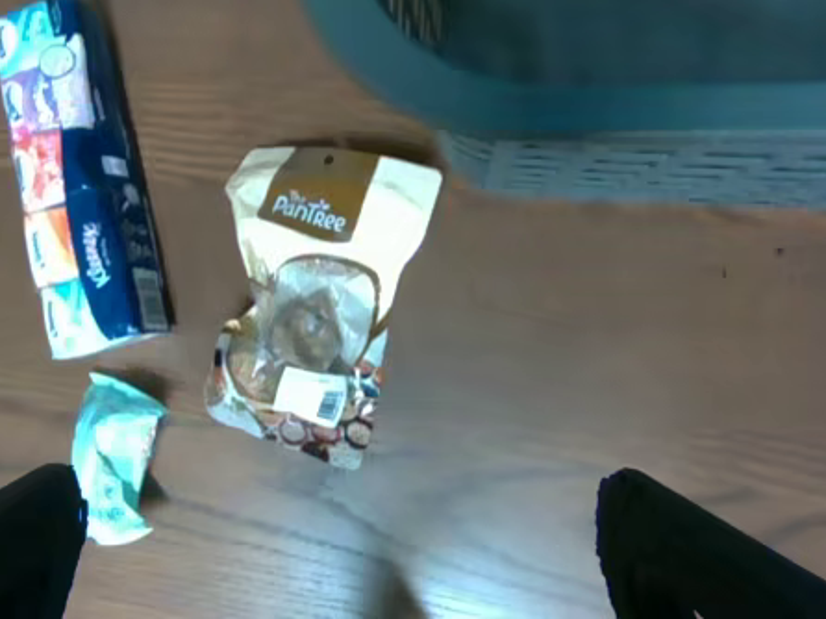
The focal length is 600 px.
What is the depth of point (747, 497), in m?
0.40
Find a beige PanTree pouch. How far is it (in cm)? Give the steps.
Position in the image: (330, 204)
Edge pixels: (264, 438), (343, 150)
Apparent size = sqrt((343 - 264)^2 + (438 - 150)^2) = 299 px
True size: about 21.1 cm
Depth = focal length * true size / apparent size = 600 * 21.1 / 299 = 42.3 cm
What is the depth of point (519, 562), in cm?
41.7
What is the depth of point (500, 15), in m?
0.44
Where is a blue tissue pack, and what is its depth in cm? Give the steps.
Position in the image: (93, 249)
Edge pixels: (43, 0), (112, 345)
Apparent size = sqrt((112 - 43)^2 + (345 - 0)^2) = 352 px
True size: about 26.3 cm
Depth = focal length * true size / apparent size = 600 * 26.3 / 352 = 44.8 cm
